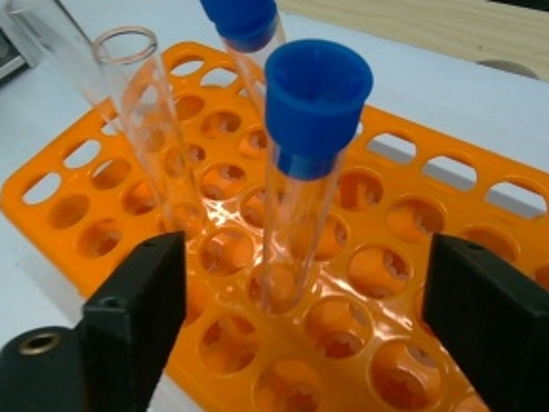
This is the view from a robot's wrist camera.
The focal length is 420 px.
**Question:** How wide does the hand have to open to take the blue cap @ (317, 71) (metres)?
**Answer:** approximately 0.012 m

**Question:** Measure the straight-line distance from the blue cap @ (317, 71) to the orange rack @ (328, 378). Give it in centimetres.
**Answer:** approximately 8.4 cm

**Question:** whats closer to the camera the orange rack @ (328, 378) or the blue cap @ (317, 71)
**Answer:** the blue cap

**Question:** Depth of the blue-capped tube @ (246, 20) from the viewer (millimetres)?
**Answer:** approximately 86 mm

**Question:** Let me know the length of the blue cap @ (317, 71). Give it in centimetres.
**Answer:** approximately 1.8 cm

